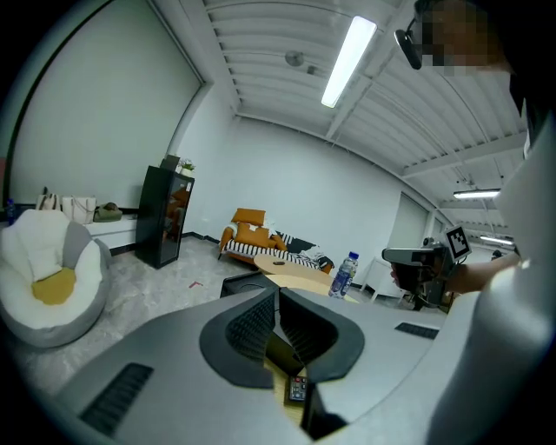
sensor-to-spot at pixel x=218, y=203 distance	2.44 m
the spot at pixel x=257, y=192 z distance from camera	2.42 m
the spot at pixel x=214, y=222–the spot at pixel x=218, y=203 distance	0.37 m
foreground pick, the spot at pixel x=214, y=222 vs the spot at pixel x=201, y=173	the spot at pixel x=201, y=173
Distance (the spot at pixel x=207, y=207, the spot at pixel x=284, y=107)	2.42 m
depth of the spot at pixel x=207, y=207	2.44 m
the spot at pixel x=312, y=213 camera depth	2.43 m
